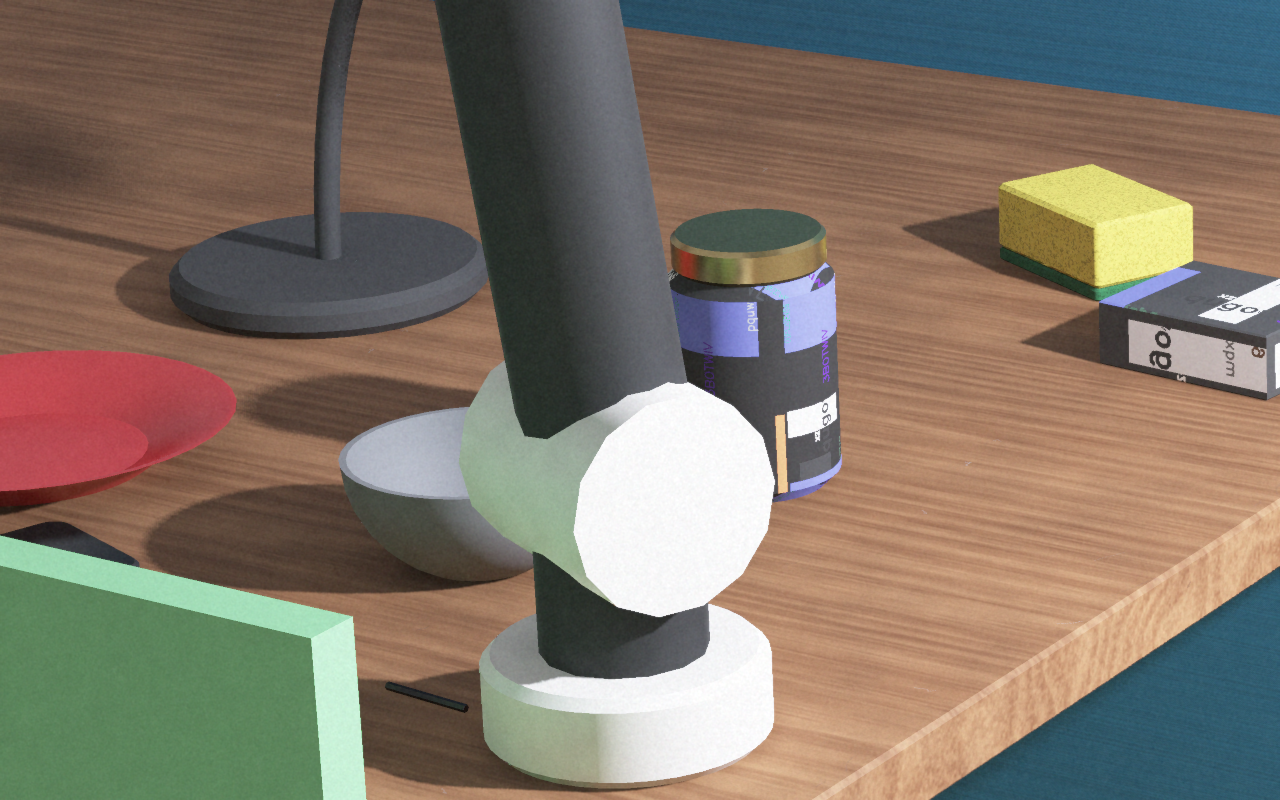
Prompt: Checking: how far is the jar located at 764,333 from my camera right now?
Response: 198cm.

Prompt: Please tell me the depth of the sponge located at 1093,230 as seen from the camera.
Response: 223cm.

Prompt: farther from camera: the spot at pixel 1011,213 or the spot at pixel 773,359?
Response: The spot at pixel 1011,213.

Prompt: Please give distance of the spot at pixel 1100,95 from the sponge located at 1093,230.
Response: 35cm.

